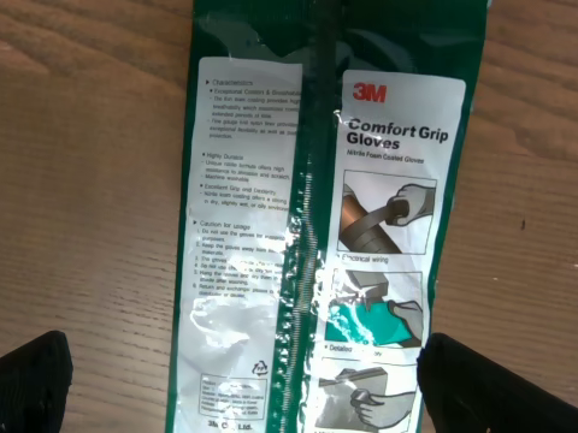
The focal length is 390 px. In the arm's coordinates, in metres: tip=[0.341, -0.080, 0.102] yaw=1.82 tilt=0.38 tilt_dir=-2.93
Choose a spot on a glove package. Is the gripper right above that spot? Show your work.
Glove package: at (322, 217)
Going straight down, the gripper lands at: (236, 268)
Gap right in the image ~ 0.041 m
Gap up in the image ~ 0.026 m
Image right, in the arm's axes = (cos(yaw), sin(yaw)) = (cos(1.82), sin(1.82)) = (-0.247, 0.969)
Image up, in the arm's axes = (-sin(yaw), cos(yaw)) = (-0.969, -0.247)
Move = gap right * image right + gap up * image up = 0.041 * (-0.247, 0.969) + 0.026 * (-0.969, -0.247) = (-0.035, 0.033) m
New position = tip + move = (0.341, -0.080) + (-0.035, 0.033) = (0.306, -0.047) m
Length of the move = sqrt((-0.035)**2 + 0.033**2) = 0.048 m
Lined up (within 0.02 m)? 0.048 >= 0.02, so no
